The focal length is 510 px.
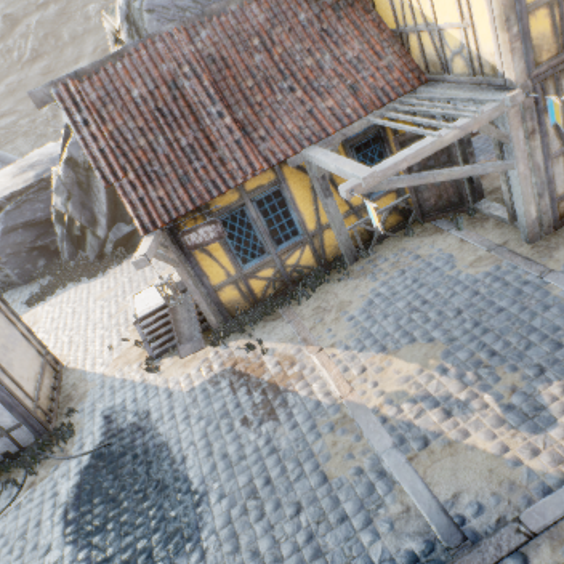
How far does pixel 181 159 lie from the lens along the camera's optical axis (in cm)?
1051

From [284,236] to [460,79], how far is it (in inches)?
184

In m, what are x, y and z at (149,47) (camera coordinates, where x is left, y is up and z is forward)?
(2.70, 4.85, 11.04)

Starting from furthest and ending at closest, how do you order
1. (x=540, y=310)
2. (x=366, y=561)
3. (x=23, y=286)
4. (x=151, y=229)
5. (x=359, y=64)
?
1. (x=23, y=286)
2. (x=359, y=64)
3. (x=151, y=229)
4. (x=540, y=310)
5. (x=366, y=561)

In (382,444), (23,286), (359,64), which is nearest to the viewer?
(382,444)

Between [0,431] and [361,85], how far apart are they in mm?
10293

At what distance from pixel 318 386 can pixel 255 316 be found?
9.69 ft

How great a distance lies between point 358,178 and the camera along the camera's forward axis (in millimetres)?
8099

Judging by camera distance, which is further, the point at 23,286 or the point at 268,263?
the point at 23,286

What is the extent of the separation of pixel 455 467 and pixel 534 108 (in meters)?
6.04

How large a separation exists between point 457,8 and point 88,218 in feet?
47.8

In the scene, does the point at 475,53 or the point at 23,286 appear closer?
the point at 475,53

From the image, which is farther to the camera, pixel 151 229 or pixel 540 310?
pixel 151 229

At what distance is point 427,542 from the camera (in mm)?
5874

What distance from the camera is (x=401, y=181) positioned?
8.34 meters

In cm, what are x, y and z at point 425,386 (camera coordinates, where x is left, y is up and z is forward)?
(-227, -166, 785)

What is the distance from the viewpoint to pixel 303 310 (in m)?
11.1

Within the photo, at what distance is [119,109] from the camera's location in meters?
10.8

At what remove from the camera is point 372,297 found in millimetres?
10437

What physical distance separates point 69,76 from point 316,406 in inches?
327

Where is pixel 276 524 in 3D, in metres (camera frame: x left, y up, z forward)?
(0.06, -3.37, 6.97)

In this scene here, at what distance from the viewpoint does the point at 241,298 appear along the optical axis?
11663 mm

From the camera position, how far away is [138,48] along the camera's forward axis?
36.3ft
